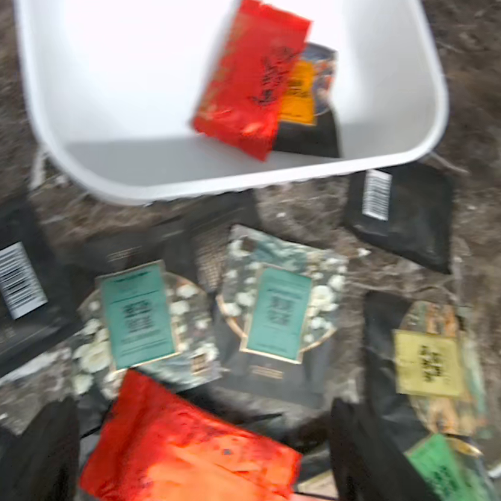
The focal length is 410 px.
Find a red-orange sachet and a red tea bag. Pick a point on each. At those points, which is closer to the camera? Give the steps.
Red-orange sachet: pixel (202, 477), depth ≈ 20.2 cm
Red tea bag: pixel (238, 115), depth ≈ 26.1 cm
Depths: 20.2 < 26.1
Closer: red-orange sachet
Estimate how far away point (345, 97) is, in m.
0.303
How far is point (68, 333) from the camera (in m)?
0.220
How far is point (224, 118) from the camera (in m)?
0.259
